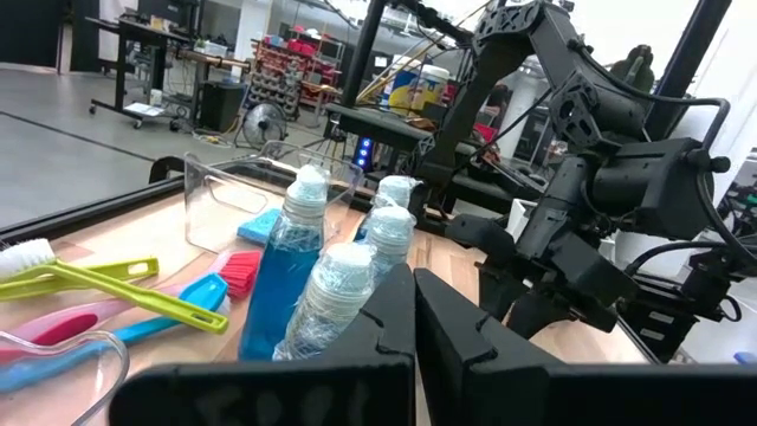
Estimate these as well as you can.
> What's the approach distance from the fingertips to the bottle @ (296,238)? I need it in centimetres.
approx. 16.9 cm
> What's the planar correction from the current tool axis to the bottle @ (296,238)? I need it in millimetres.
75 mm to the left, 59 mm down
